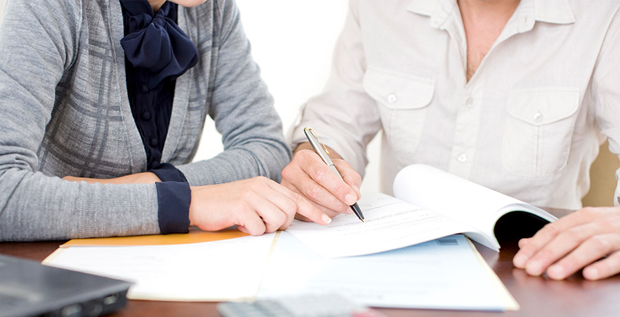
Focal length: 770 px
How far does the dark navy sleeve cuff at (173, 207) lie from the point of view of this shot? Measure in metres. 0.725 metres
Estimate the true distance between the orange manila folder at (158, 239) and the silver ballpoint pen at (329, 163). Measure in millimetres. 211 millimetres
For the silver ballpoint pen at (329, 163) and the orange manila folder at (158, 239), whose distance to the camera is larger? the silver ballpoint pen
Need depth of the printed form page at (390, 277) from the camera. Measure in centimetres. 61.9 centimetres
